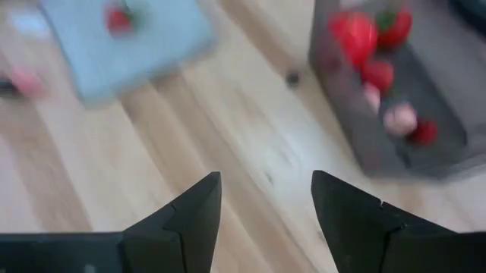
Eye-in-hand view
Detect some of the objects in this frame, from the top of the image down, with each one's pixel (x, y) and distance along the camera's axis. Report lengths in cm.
- red strawberry: [118, 17], 30.5 cm
- red strawberry: [394, 28], 27.2 cm
- light blue cloth: [169, 32], 30.8 cm
- red strawberry: [355, 32], 24.3 cm
- red strawberry: [380, 74], 25.4 cm
- small black object: [292, 78], 29.4 cm
- pink garlic bulb: [372, 95], 25.3 cm
- pink garlic bulb: [400, 120], 24.9 cm
- red strawberry: [425, 133], 25.2 cm

